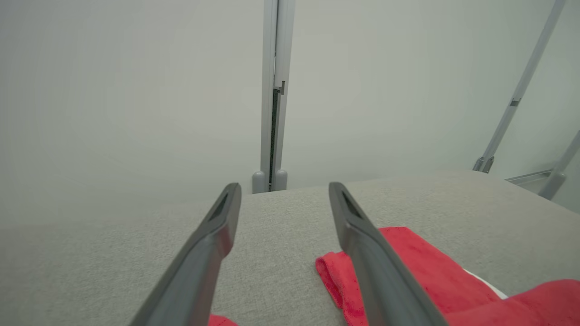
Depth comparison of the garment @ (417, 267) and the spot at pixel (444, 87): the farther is the spot at pixel (444, 87).
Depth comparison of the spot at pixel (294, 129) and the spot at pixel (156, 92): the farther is the spot at pixel (294, 129).
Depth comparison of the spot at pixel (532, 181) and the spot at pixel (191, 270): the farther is the spot at pixel (532, 181).
